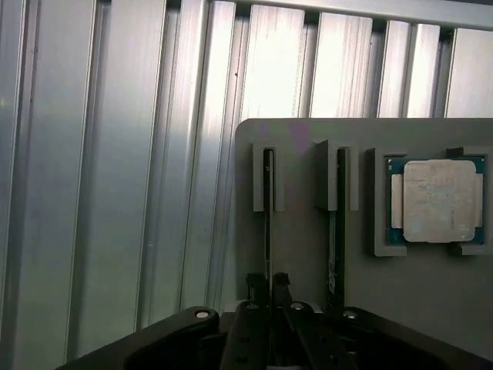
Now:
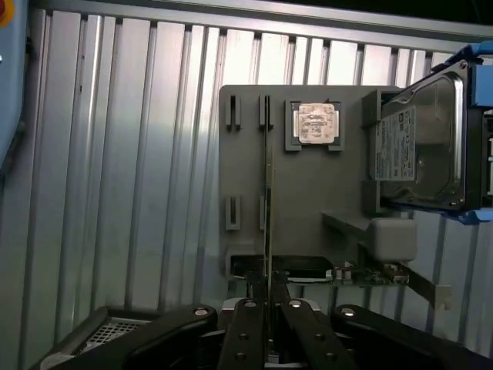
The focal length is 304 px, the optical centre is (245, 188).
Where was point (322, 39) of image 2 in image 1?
[438, 26]
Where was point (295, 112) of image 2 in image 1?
[395, 177]
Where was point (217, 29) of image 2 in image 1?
[231, 4]
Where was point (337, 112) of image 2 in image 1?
[480, 176]
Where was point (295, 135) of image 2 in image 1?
[395, 225]
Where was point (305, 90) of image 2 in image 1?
[410, 127]
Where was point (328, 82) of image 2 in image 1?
[449, 112]
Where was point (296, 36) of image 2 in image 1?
[389, 20]
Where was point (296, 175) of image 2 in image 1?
[388, 296]
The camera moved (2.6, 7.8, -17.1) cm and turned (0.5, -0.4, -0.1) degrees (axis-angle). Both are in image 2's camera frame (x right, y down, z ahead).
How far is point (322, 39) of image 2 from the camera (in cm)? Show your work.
In image 1: (438, 26)
Lens distortion: small
Corrected for the turn = (438, 26) rotated by (-0.5, 0.4, 0.1) degrees = (440, 29)
Shift in x = 440 - 322 = 118 px
Pixels from centre = 440 - 245 = 195 px
Depth = (focal length × move right - pixels from centre × move ahead) / shift = (304 × 2.6 - 195 × (-17.1)) / 118 = (790.4 - (-3334.5)) / 118 = 4124.9 / 118 = 35.0 cm
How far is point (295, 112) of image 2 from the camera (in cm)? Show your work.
In image 1: (395, 177)
Lens distortion: small
Corrected for the turn = (395, 177) rotated by (-0.5, 0.4, 0.1) degrees = (398, 180)
Shift in x = 398 - 295 = 103 px
Pixels from centre = 398 - 245 = 153 px
Depth = (focal length × move right - pixels from centre × move ahead) / shift = (304 × 2.6 - 153 × (-17.1)) / 103 = (790.4 - (-2616.3)) / 103 = 3406.7 / 103 = 33.1 cm
